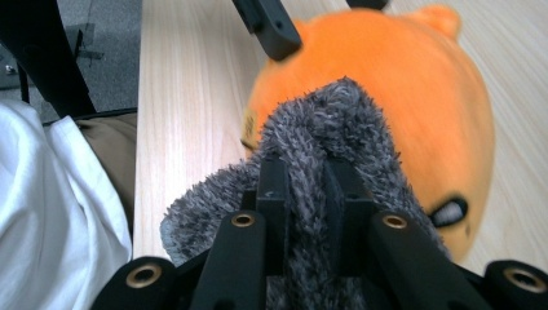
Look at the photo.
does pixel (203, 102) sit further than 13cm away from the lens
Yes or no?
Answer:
Yes.
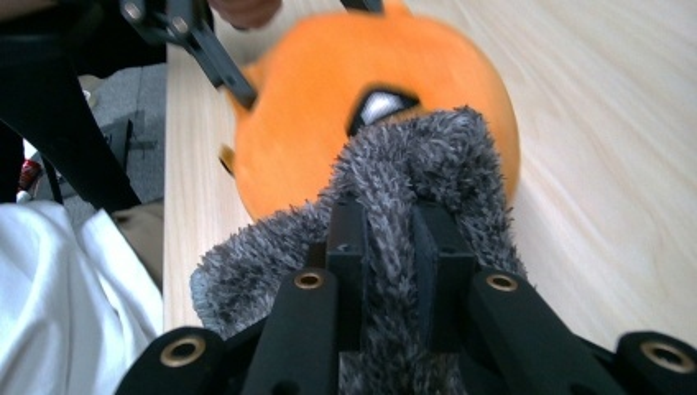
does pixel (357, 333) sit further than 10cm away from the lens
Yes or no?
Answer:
No.
